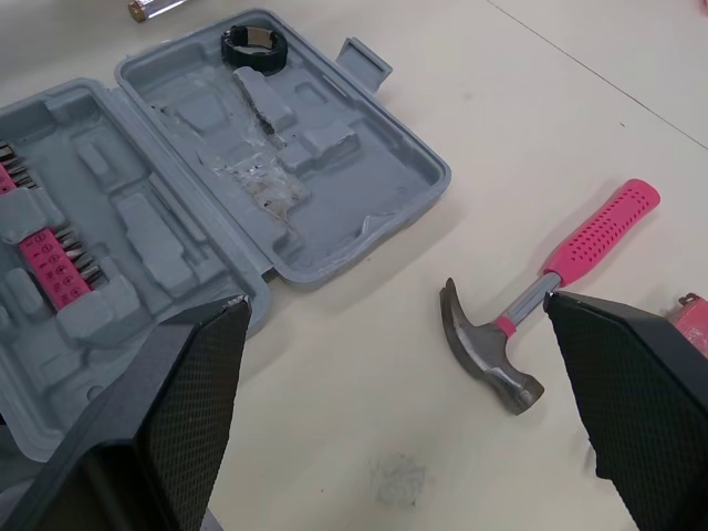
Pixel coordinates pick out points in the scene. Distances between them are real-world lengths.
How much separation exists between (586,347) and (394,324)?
0.485 feet

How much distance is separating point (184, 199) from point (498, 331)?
0.181 m

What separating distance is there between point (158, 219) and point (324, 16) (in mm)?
231

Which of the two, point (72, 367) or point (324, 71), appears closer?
point (72, 367)

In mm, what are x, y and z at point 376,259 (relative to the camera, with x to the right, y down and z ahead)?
(11, -4, 247)

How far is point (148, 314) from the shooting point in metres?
0.213

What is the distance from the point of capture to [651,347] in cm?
6.8

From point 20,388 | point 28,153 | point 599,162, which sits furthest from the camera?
point 599,162

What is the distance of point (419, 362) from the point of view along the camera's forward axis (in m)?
0.223

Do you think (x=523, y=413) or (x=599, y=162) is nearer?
(x=523, y=413)

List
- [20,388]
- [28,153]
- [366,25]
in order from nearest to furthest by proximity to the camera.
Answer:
[20,388], [28,153], [366,25]

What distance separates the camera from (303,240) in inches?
9.42

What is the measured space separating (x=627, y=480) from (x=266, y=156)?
245 mm

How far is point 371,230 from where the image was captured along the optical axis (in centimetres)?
23.2

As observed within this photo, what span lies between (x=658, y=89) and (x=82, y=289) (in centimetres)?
42.2

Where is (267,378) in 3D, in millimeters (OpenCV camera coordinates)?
(-44, 55, 212)

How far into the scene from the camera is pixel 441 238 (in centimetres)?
25.8

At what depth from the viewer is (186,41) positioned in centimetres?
29.5

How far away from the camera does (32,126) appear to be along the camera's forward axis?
262mm

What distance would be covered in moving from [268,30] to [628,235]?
0.923ft

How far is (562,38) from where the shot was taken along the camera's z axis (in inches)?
14.31

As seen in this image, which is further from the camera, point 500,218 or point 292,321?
point 500,218

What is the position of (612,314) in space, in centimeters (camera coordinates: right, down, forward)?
(4.6, 0.9, 7.8)
